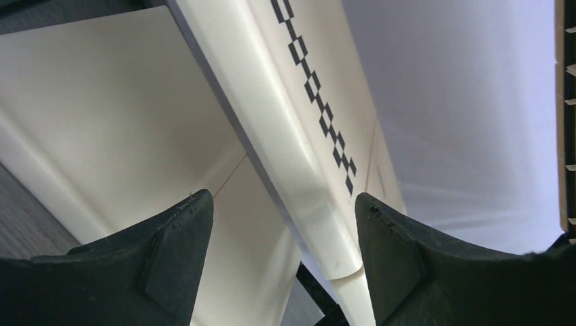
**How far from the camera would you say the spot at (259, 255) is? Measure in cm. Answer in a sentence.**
The distance between the lens and the spot at (259, 255) is 44.5 centimetres.

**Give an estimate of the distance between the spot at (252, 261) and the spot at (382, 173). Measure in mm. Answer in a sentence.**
The Euclidean distance from the spot at (252, 261) to the spot at (382, 173) measures 225 millimetres.

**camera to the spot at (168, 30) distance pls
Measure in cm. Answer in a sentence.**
The spot at (168, 30) has a depth from the camera of 39.3 centimetres.

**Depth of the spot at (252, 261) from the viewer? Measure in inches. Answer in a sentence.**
Seen from the camera, the spot at (252, 261) lies at a depth of 16.7 inches.

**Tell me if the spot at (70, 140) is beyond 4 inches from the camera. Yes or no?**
yes

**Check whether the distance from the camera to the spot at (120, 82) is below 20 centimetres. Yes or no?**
no

